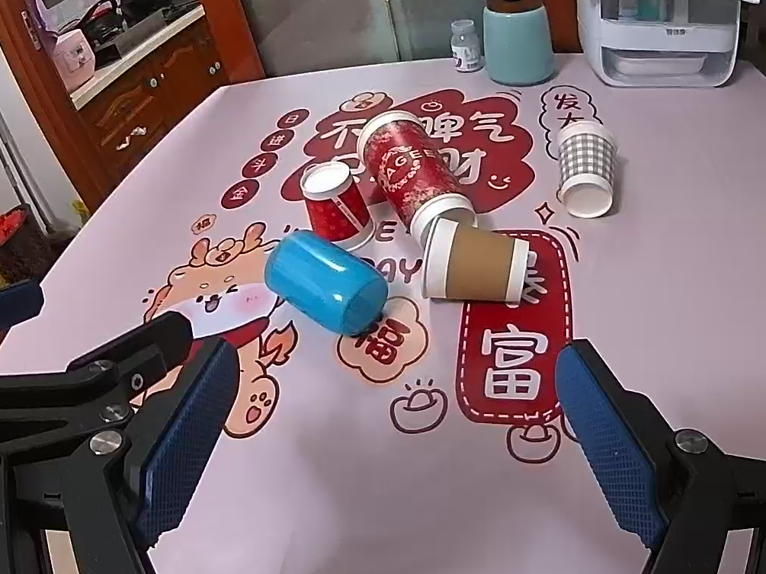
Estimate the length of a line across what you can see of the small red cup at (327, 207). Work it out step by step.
True span ≈ 5.8 cm
Endpoints: (308, 213), (362, 197)
Span in the image = √((362 - 308)² + (213 - 197)²) = 56 px
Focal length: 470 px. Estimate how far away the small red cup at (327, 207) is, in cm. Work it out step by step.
Depth = focal length × true span / span in the image = 470 × 5.8 / 56 = 48.7 cm
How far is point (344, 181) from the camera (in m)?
0.464
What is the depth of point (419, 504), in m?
0.289
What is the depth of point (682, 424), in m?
0.284
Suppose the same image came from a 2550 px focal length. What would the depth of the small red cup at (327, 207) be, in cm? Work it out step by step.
Depth = focal length × true span / span in the image = 2550 × 5.8 / 56 = 264.1 cm
